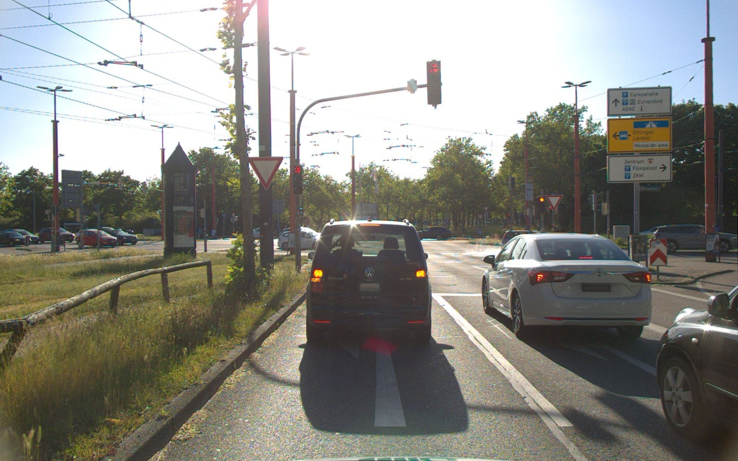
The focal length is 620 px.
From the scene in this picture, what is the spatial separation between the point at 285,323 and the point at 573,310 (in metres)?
4.48

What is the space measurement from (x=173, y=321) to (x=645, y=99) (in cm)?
1973

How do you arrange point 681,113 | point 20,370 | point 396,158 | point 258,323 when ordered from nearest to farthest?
1. point 20,370
2. point 258,323
3. point 396,158
4. point 681,113

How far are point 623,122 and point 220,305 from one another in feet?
58.0

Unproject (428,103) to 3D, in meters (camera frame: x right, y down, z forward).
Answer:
(1.46, -3.21, 16.90)

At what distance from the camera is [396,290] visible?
7.96 m

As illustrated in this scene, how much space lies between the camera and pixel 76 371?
500cm

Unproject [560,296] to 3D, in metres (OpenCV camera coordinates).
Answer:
(2.44, 0.88, 8.17)

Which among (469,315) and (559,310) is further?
(469,315)

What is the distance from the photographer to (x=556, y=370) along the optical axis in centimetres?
695

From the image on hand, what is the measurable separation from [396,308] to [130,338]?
3.20 metres

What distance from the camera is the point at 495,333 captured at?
913 centimetres

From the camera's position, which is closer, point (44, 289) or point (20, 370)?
point (20, 370)

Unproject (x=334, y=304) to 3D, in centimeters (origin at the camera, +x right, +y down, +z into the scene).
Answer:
(-52, 95, 802)

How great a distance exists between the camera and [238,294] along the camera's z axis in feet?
36.5

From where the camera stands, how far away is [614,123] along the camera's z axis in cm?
2244

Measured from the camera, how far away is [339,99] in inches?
697

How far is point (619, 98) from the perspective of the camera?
22.4m

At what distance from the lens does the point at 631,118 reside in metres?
22.4

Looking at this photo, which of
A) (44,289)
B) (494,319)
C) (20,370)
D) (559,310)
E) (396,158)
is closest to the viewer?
(20,370)

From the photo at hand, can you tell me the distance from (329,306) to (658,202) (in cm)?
6709

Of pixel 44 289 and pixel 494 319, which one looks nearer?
pixel 494 319

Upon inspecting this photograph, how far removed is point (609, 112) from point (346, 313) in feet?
58.3
